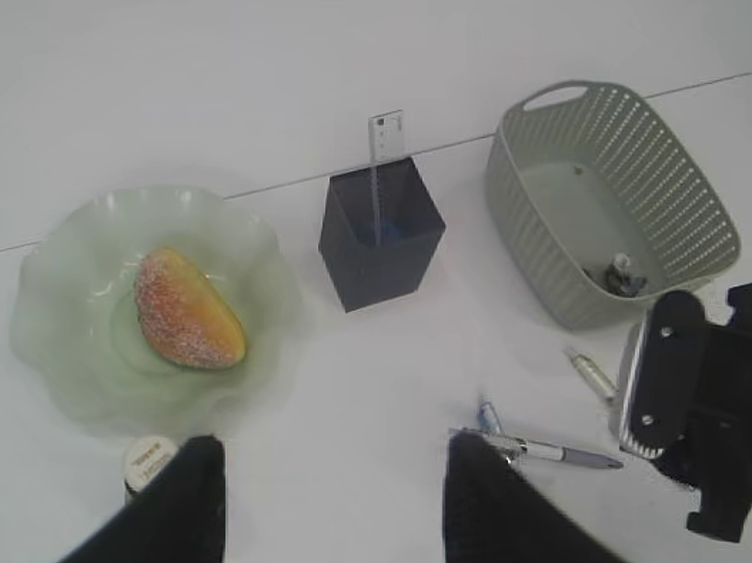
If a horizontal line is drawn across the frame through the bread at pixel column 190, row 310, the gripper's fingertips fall below it.
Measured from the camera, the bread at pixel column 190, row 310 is 0.54 metres away.
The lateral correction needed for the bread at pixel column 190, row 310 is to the left.
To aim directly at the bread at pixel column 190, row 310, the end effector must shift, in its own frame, down.
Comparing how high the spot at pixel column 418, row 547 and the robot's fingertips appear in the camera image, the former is lower.
